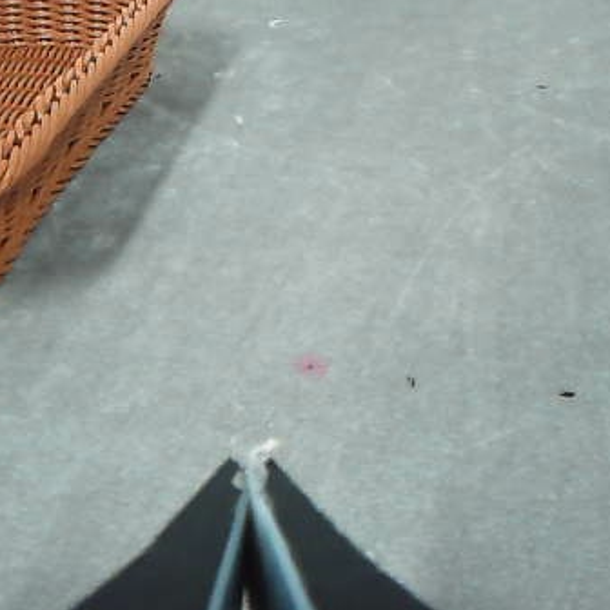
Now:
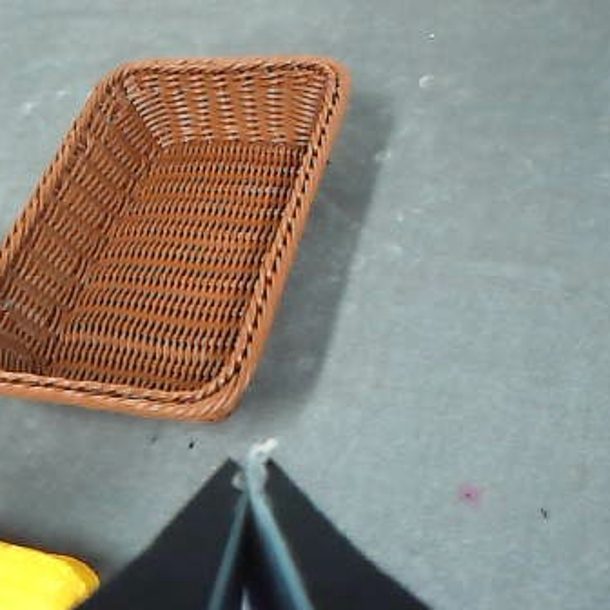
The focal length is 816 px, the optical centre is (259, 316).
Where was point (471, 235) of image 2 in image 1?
[321, 132]
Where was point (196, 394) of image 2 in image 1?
out of view
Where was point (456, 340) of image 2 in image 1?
[301, 217]
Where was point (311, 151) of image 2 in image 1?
[133, 5]
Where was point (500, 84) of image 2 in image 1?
[356, 26]
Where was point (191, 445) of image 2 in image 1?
out of view
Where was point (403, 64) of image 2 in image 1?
[253, 12]
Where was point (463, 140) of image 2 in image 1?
[316, 64]
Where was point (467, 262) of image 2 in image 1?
[316, 153]
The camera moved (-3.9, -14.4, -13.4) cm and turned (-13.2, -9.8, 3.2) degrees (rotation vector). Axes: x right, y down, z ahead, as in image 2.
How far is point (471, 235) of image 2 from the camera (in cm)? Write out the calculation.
Match in image 1: (321, 132)
Lens distortion: small
Corrected for the turn = (321, 132) rotated by (13.2, 9.8, -3.2) degrees = (460, -97)
Shift in y = -97 - 235 = -332 px
Pixels from centre = -97 - 316 = -413 px
Depth = (focal length · move down - pixels from centre · move ahead) / shift = (816 · (-14.4) - (-413) · (-13.4)) / (-332) = (-11750.4 - 5534.2) / (-332) = -17284.6 / (-332) = 52.1 cm
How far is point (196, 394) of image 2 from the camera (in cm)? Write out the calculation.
Match in image 1: out of view, so can't triangulate
Estimated depth ≈ 41.6 cm
